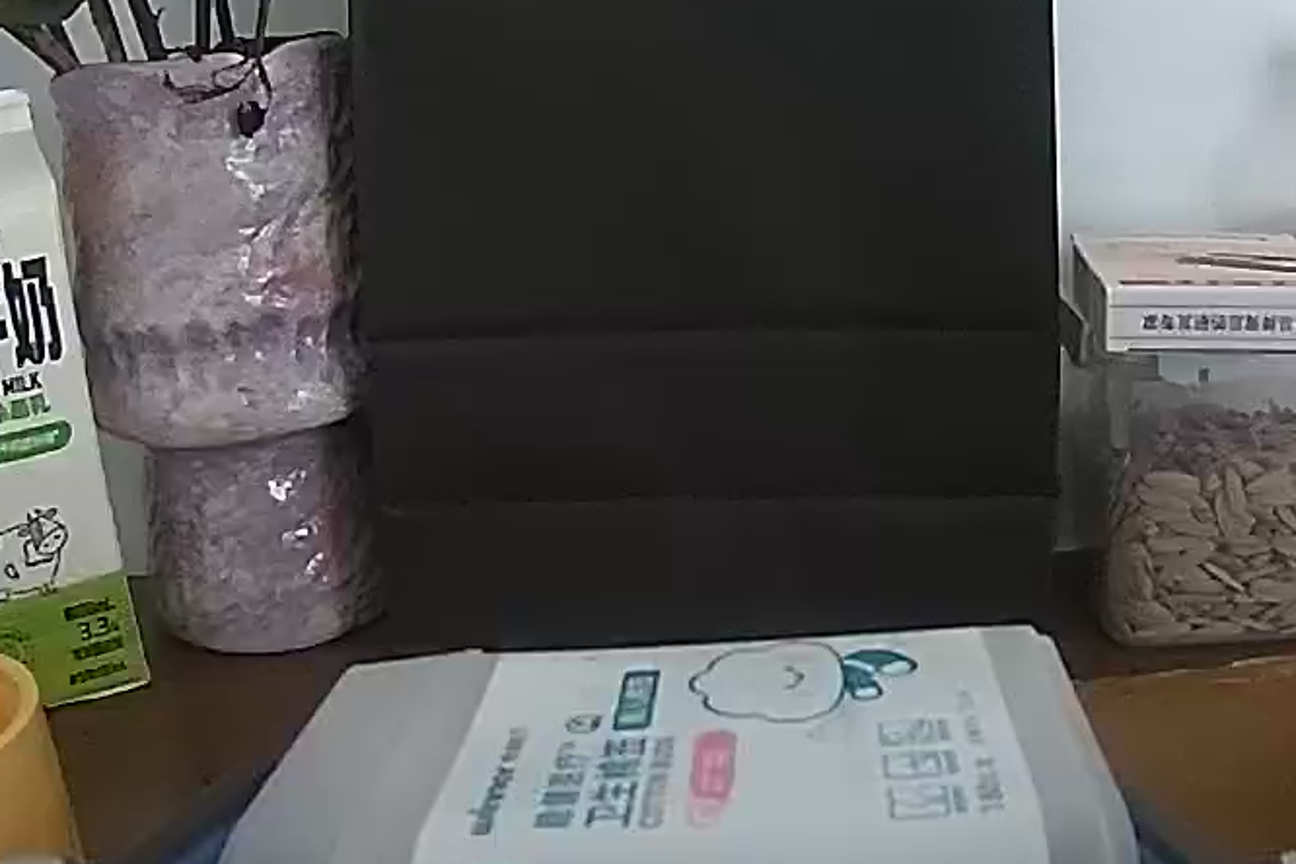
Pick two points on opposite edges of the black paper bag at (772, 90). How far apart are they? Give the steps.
Physical size ≈ 24.7 cm
Endpoints: (355, 105), (1051, 81)
Size in the image = √((1051 - 355)² + (105 - 81)²) = 696 px
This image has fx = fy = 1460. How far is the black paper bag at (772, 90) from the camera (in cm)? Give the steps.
Depth = focal length · physical size / size in the image = 1460 · 24.7 / 696 = 51.8 cm
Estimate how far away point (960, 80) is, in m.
0.484
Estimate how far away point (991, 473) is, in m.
0.521
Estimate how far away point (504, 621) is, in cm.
55.7
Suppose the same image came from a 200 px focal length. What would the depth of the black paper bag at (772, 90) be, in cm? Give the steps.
Depth = focal length · physical size / size in the image = 200 · 24.7 / 696 = 7.1 cm
